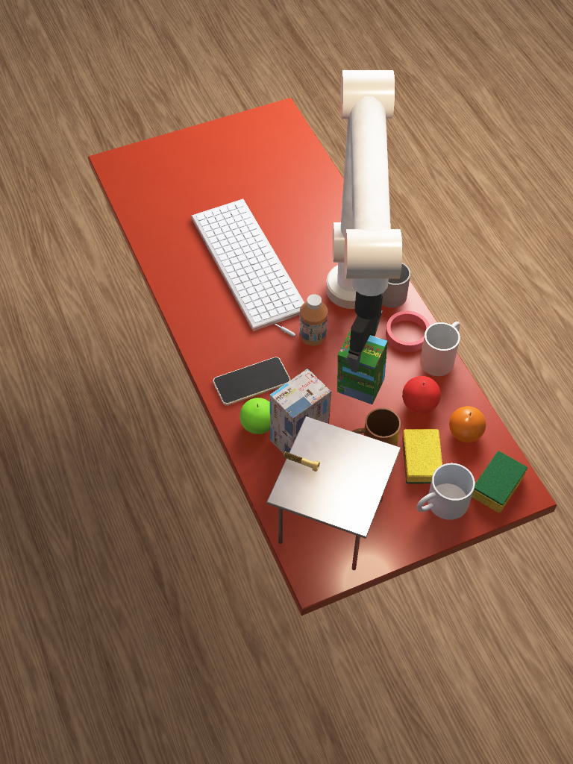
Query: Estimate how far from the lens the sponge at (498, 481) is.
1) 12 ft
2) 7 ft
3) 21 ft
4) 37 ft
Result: 2
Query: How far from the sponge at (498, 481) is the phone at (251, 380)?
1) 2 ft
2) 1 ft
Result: 1
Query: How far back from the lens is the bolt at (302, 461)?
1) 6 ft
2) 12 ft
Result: 1
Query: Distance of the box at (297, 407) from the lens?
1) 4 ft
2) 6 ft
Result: 2
